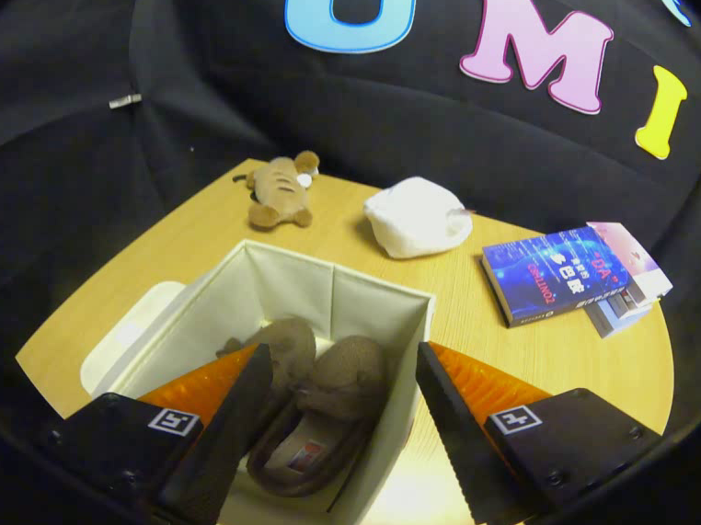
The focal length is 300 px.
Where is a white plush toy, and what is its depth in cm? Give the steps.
Position in the image: (421, 223)
Opposite edges: (375, 237), (459, 200)
Size in pixels = sqrt((459 - 375)**2 + (237 - 200)**2) = 92 px
True size ~ 15.1 cm
Distance from the camera = focal length * true size / size in pixels = 300 * 15.1 / 92 = 49.2 cm
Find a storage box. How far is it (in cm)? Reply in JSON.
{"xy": [270, 283], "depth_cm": 29.2}
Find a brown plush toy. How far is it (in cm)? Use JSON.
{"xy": [274, 184], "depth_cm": 55.8}
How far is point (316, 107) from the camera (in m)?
0.657
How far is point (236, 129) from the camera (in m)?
0.746
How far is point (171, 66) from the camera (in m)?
0.630
